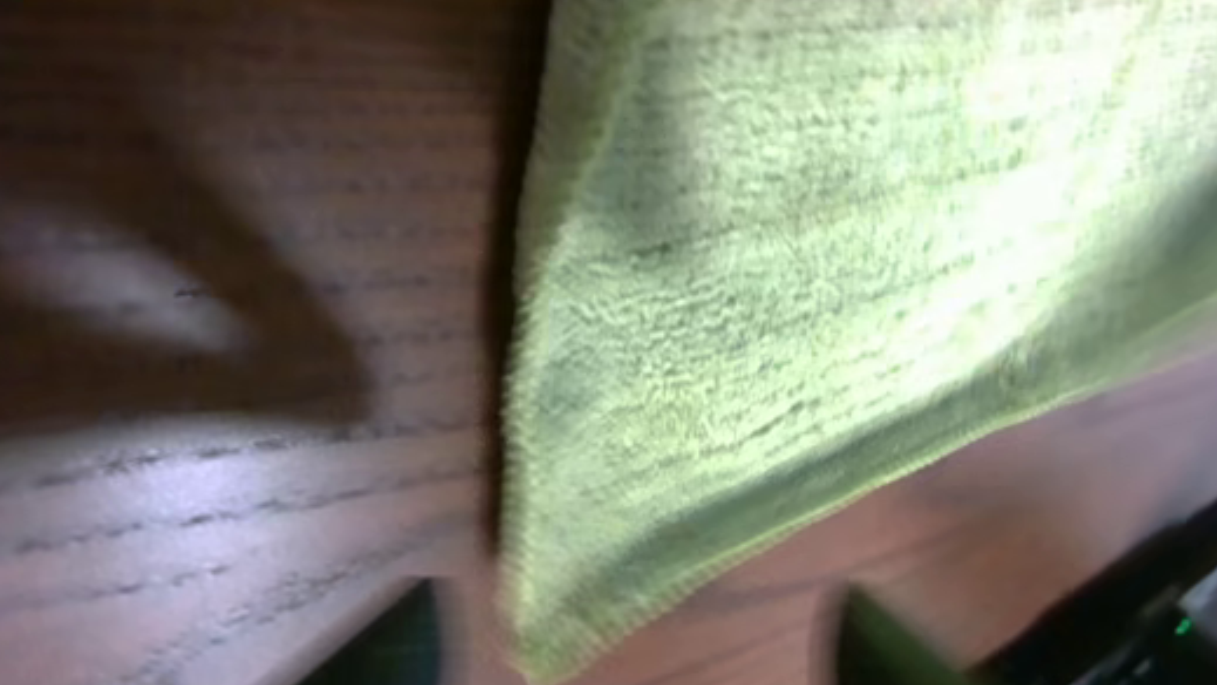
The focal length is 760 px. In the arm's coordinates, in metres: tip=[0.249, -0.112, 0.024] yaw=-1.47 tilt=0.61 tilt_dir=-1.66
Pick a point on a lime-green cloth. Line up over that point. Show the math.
Lime-green cloth: at (929, 144)
Going straight down, the gripper lands at: (483, 444)
Offset right in the image ≈ 0.088 m
Offset up in the image ≈ 0.036 m
Image right, in the arm's axes = (cos(yaw), sin(yaw)) = (cos(-1.47), sin(-1.47)) = (0.101, -0.995)
Image up, in the arm's axes = (-sin(yaw), cos(yaw)) = (0.995, 0.101)
Move = offset right * image right + offset up * image up = 0.088 * (0.101, -0.995) + 0.036 * (0.995, 0.101) = (0.045, -0.084) m
Goal = tip + move = (0.249, -0.112) + (0.045, -0.084) = (0.294, -0.196) m
Length of the move = sqrt(0.045^2 + (-0.084)^2) = 0.095 m
Already lined up (within 0.02 m)? 0.095 >= 0.02, so no
